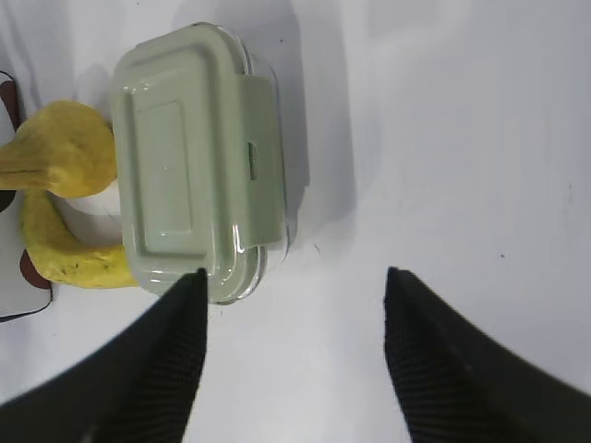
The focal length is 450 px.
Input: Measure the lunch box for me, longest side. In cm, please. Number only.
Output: 14.3
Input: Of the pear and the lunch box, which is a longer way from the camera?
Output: pear
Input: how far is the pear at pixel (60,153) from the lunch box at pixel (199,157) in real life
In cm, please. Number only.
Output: 14.8
